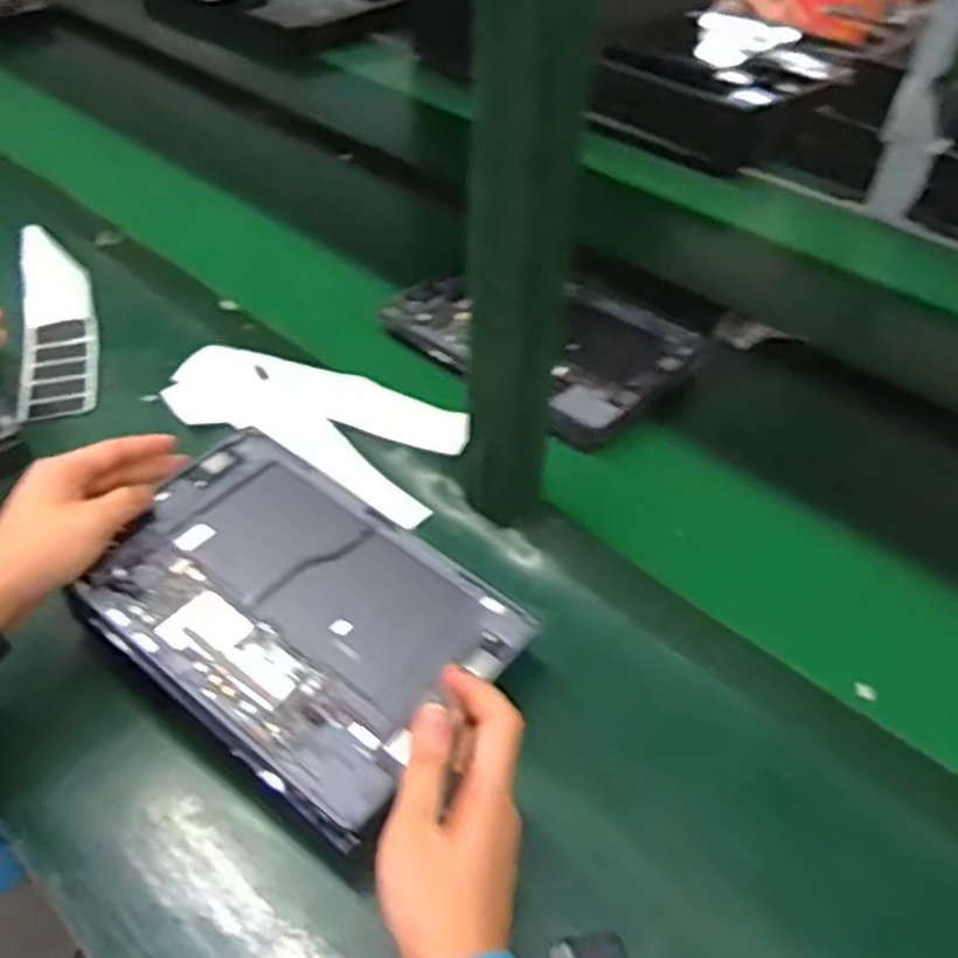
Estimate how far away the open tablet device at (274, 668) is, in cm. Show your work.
Edge pixels: (116, 540), (396, 789)
True size ≈ 22.4 cm
Size in pixels = √((396 − 116)² + (789 − 540)²) = 375 px
Focal length ≈ 870 px
Depth = focal length × true size / size in pixels = 870 × 22.4 / 375 = 52.0 cm
